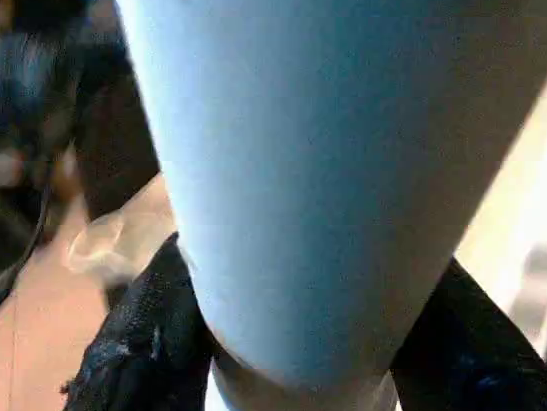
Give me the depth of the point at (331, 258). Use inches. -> 2 in, roughly.
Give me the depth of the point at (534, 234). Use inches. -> 9 in, roughly.
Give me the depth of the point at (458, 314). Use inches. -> 3 in, roughly.
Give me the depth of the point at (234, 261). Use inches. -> 2 in, roughly.
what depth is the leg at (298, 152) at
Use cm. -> The leg at (298, 152) sits about 4 cm away.
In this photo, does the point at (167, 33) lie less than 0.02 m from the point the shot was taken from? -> no
